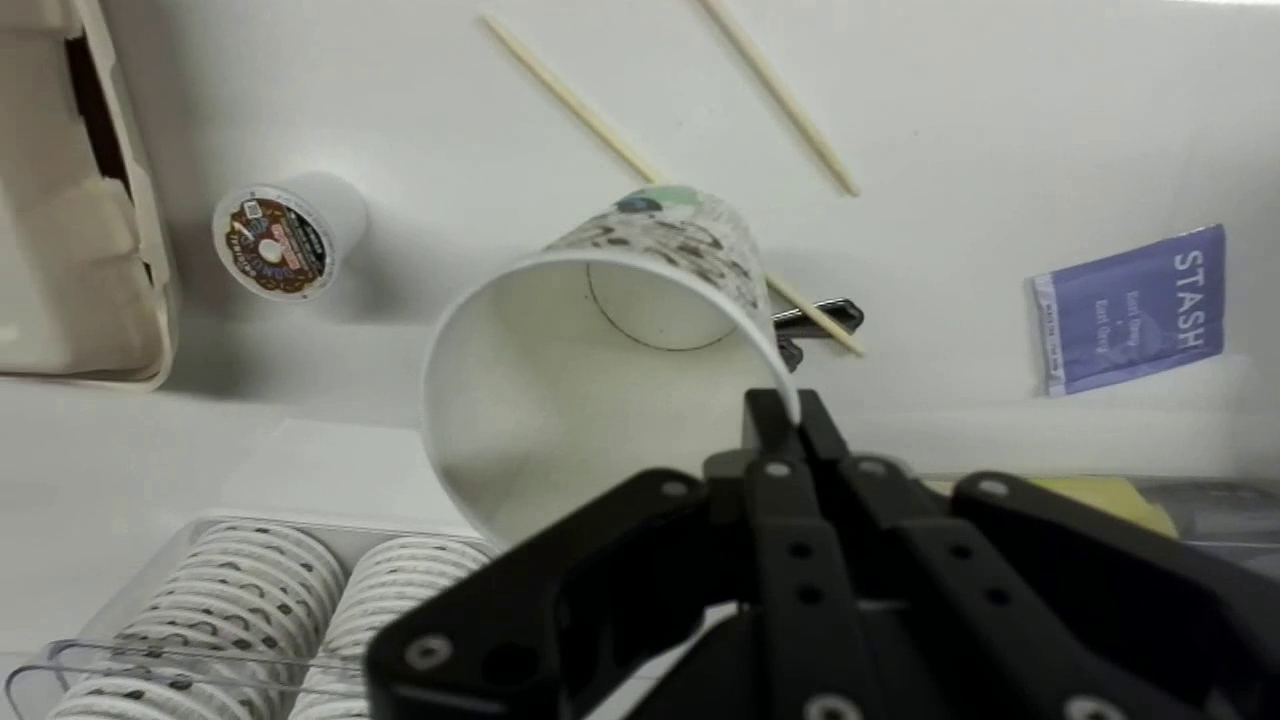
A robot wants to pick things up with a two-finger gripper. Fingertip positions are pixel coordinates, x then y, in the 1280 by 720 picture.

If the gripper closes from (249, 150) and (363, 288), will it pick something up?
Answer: Yes

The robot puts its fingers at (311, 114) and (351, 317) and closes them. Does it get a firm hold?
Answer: Yes

